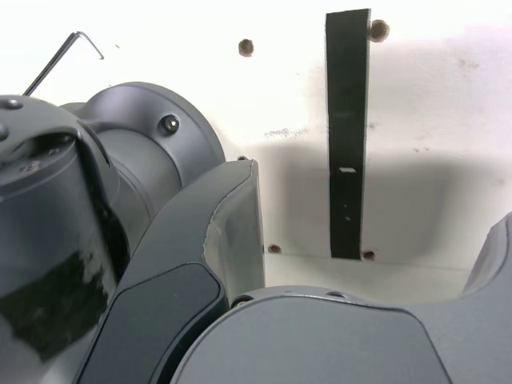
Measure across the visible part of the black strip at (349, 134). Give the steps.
True size ≈ 2.0 cm
Edge pixels: (328, 134), (366, 134)
Size in the image = 366 - 328 = 38 px
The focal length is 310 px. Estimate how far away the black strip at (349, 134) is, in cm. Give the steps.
Depth = focal length · true size / size in the image = 310 · 2.0 / 38 = 16.3 cm
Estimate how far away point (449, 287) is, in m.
0.205
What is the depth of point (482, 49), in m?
0.137
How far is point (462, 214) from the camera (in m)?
0.177
